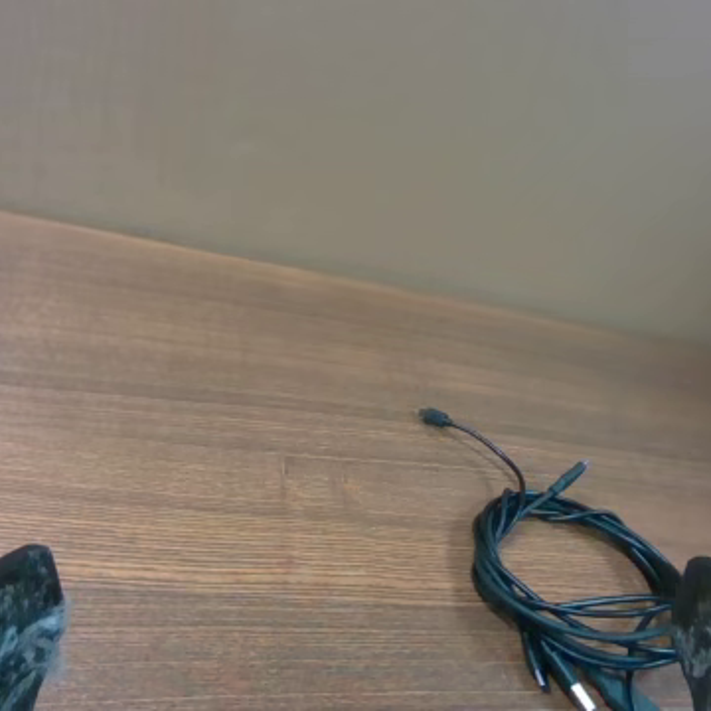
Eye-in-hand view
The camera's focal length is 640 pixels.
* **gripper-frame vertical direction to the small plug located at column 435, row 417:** down
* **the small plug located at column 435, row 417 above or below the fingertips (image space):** above
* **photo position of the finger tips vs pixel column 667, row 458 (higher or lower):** lower
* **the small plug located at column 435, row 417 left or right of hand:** right
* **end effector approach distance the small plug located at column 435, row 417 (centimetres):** 32.2
